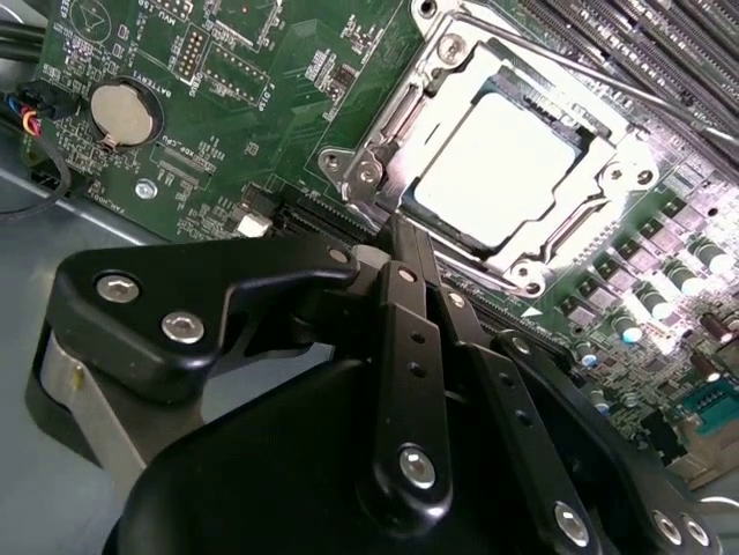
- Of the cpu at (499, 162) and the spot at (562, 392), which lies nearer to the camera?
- the spot at (562, 392)
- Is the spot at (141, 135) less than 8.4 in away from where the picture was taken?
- yes
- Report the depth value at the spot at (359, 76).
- 145 mm
